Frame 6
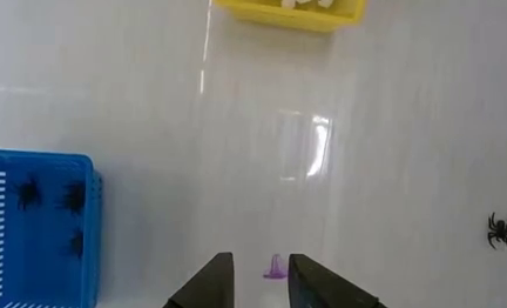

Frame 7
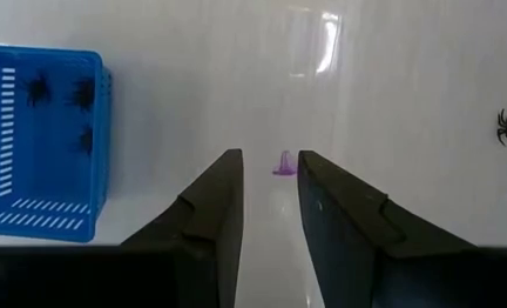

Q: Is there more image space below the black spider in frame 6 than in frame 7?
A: no
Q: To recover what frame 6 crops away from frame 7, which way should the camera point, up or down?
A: down
